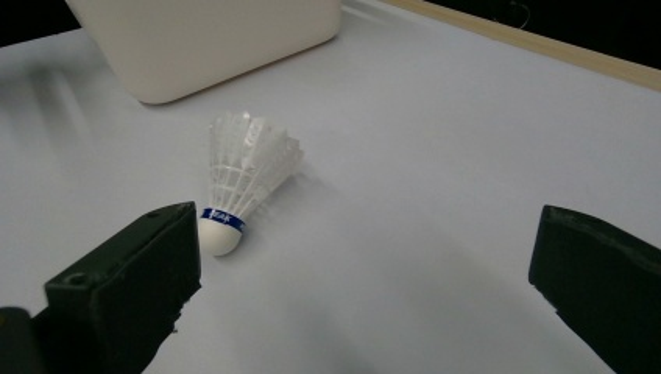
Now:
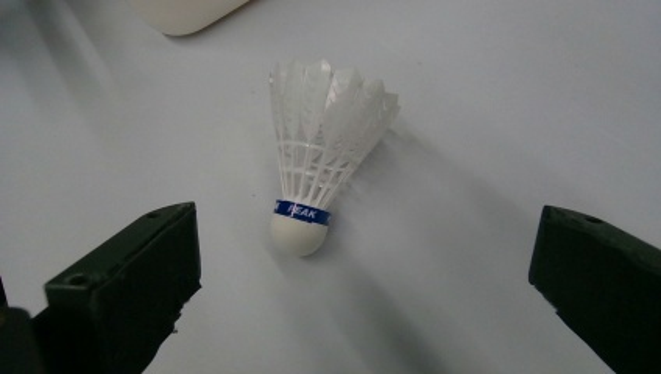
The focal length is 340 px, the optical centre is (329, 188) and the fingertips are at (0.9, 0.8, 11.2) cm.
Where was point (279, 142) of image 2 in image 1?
[211, 168]
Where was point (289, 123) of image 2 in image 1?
[218, 153]
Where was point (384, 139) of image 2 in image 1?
[295, 178]
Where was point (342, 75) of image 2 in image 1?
[257, 122]
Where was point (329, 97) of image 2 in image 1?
[247, 135]
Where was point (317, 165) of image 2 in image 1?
[235, 183]
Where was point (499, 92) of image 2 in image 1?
[386, 154]
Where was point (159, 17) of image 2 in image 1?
[140, 90]
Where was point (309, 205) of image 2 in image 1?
[226, 211]
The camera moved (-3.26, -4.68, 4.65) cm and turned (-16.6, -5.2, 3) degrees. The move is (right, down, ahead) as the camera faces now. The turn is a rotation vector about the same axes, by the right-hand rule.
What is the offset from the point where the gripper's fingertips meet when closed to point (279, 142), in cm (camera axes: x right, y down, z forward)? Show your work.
In image 1: (211, 168)
Lens distortion: small
Without the rotation = (211, 168) rotated by (16.6, 5.2, -3) degrees = (235, 72)
Shift in y = 72 - 142 = -70 px
Pixels from centre = 72 - 188 = -116 px
Depth = (focal length · move down - pixels from centre · move ahead) / shift = (340 · (-4.68) - (-116) · 4.65) / (-70) = (-1591.2 - (-539.4)) / (-70) = -1051.8 / (-70) = 15.0 cm
Right of the camera = (x - centre x) · depth / focal length = (279 - 329) · 15.0 / 340 = -2.2 cm
Down from the camera = (y - centre y) · depth / focal length = (142 - 188) · 15.0 / 340 = -2.0 cm
Offset = (right, down, depth) - fingertips = (-2.2, -2.0, 15.0) - (0.9, 0.8, 11.2) = (-3.1, -2.8, 3.8) cm
Between the fingers? no
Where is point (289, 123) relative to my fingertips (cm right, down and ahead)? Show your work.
In image 1: (218, 153)
Lens distortion: small
Without the rotation = (218, 153) rotated by (16.6, 5.2, -3) degrees = (240, 55)
Shift in y = 55 - 123 = -68 px
Pixels from centre = 55 - 188 = -133 px
Depth = (focal length · move down - pixels from centre · move ahead) / shift = (340 · (-4.68) - (-133) · 4.65) / (-68) = (-1591.2 - (-618.45)) / (-68) = -972.75 / (-68) = 14.3 cm
Right of the camera = (x - centre x) · depth / focal length = (289 - 329) · 14.3 / 340 = -1.7 cm
Down from the camera = (y - centre y) · depth / focal length = (123 - 188) · 14.3 / 340 = -2.7 cm
Offset = (right, down, depth) - fingertips = (-1.7, -2.7, 14.3) - (0.9, 0.8, 11.2) = (-2.6, -3.5, 3.1) cm
Between the fingers? no
